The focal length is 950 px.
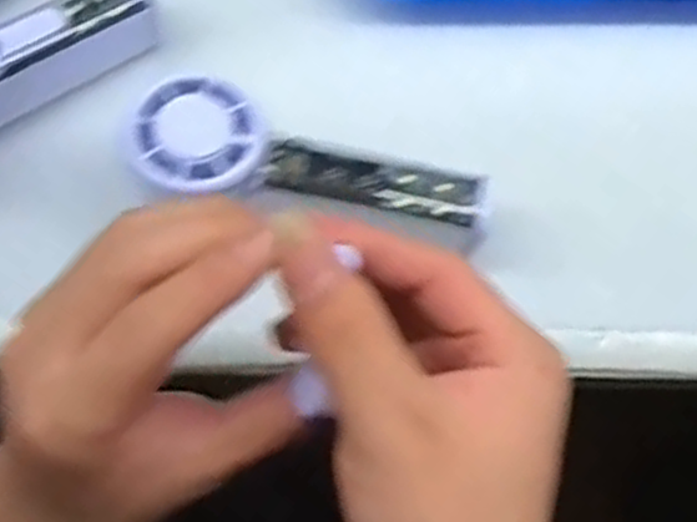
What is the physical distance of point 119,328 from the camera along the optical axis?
0.880 ft

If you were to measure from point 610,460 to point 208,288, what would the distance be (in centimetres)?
64.4

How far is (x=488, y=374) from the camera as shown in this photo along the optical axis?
28.1 cm

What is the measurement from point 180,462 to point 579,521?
62.5 cm

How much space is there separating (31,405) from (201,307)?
0.186 ft

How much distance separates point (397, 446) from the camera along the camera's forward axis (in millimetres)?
263

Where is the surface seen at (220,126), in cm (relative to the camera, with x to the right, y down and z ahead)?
(-5.4, -5.6, 39.0)

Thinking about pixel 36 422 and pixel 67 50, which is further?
pixel 67 50

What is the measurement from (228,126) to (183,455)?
148 millimetres

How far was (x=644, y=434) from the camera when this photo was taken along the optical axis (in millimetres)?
816

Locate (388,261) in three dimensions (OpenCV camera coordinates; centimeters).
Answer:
(1.2, 0.0, 28.7)

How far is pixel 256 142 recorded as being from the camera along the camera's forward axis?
15.11 inches

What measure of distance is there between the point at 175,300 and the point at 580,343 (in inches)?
8.43

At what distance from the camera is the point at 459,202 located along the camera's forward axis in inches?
15.74

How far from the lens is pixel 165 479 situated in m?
0.30

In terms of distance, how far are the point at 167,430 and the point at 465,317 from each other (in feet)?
0.32

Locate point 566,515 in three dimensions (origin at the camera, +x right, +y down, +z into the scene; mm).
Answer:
(188, 219, 855)

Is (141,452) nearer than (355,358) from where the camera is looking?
No

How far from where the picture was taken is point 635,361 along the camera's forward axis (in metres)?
0.42

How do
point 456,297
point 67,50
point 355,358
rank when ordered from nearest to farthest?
point 355,358
point 456,297
point 67,50

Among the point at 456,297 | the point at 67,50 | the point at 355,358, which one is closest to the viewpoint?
the point at 355,358

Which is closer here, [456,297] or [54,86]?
[456,297]

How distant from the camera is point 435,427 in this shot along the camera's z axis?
0.870ft
